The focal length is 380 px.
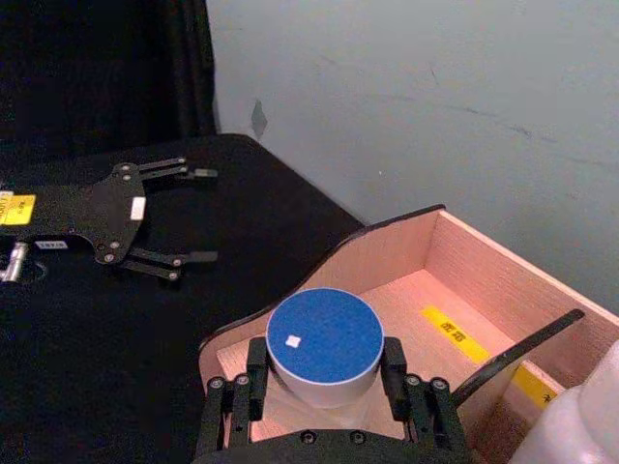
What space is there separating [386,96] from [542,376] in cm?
32.4

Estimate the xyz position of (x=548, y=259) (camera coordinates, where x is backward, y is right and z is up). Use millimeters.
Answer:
(-311, 199, -23)

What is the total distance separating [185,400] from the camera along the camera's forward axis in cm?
29.3

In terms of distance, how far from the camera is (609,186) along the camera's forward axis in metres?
0.259

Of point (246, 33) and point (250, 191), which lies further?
point (246, 33)

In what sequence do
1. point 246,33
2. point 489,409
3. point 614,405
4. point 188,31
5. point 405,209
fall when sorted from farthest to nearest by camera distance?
1. point 188,31
2. point 246,33
3. point 405,209
4. point 489,409
5. point 614,405

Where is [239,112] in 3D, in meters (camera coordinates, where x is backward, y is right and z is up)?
(-0.788, -0.140, 0.248)

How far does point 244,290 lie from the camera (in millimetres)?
397

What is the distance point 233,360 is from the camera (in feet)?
0.746

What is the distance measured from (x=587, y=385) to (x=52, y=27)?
857 millimetres

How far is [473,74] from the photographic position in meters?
0.321

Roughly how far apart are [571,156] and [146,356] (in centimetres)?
37.1

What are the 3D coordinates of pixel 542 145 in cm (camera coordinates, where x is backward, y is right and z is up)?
(-28.9, 18.0, 6.6)

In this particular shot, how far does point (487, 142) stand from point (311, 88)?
0.285 metres

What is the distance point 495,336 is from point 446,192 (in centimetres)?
17.5

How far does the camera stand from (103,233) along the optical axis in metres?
0.253

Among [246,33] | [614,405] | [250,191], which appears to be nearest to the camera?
[614,405]

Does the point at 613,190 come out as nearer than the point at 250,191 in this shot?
Yes

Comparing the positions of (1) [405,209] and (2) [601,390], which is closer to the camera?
(2) [601,390]

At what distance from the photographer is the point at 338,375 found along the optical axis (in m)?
0.141

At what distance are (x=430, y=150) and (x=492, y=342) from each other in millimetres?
209

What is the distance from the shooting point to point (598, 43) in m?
0.242

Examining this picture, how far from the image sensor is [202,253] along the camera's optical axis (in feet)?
0.851
